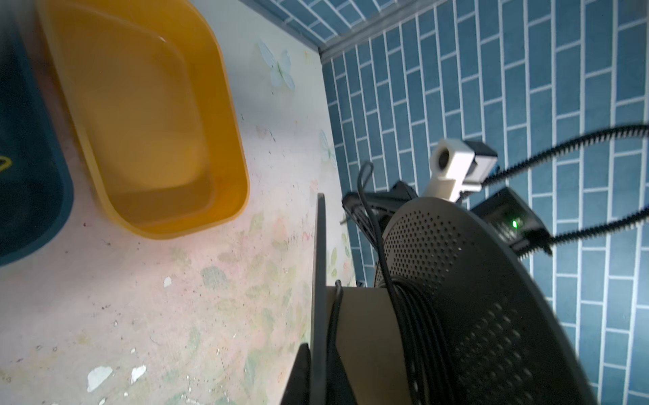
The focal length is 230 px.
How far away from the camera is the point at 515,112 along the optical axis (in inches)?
20.56

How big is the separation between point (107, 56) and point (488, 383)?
40.0 cm

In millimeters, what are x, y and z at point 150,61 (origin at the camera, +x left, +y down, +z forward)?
(204, -186, 283)

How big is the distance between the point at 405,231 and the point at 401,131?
589mm

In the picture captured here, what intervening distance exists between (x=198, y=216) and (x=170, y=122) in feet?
0.394

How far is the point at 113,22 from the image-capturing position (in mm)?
250

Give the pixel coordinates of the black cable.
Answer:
(414,316)

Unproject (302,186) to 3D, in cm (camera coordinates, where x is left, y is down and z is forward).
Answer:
(3.2, -7.7, 54.2)

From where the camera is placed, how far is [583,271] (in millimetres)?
523

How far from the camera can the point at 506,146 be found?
54.4 cm

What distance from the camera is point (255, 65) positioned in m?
0.438

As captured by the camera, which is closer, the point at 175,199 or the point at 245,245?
the point at 175,199

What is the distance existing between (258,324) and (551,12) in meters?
0.812

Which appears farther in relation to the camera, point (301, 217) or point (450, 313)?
point (301, 217)

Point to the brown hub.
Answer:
(365, 333)

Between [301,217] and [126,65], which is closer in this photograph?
[126,65]

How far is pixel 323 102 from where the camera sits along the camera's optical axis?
25.97 inches

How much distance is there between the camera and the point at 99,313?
23.2 cm

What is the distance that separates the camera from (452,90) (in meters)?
0.573
